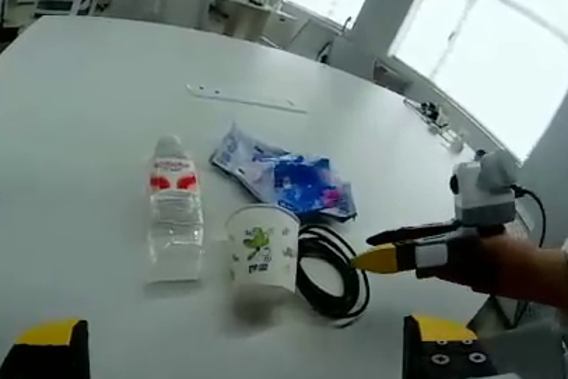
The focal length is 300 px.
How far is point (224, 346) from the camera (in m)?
0.225
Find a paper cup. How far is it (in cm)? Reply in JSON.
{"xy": [260, 231], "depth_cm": 25.9}
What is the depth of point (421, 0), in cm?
210.1
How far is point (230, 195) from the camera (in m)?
0.368
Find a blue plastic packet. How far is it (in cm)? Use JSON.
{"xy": [298, 182], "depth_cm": 39.4}
